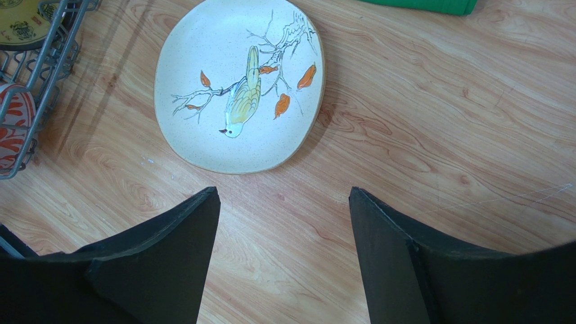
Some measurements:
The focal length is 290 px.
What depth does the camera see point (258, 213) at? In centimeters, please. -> 32.9
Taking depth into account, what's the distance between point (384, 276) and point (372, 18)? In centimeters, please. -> 28.3
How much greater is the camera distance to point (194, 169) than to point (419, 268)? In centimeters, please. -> 28.1
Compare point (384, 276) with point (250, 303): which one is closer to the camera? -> point (384, 276)
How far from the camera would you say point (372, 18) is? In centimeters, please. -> 30.0
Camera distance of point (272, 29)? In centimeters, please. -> 31.4
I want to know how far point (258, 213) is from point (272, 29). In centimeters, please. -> 20.4
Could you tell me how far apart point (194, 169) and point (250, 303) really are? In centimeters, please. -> 16.9
